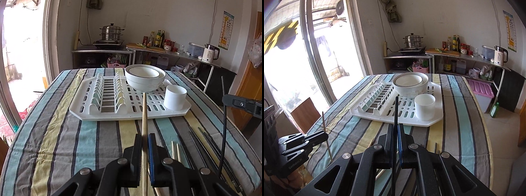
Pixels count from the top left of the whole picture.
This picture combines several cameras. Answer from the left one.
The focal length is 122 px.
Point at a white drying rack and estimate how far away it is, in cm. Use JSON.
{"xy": [87, 112], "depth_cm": 31.5}
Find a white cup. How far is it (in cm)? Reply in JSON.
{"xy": [174, 97], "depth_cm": 35.9}
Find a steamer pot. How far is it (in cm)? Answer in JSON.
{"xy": [111, 33], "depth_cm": 121.4}
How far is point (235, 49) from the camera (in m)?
1.558
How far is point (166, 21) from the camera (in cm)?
139.4
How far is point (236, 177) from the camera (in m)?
0.198
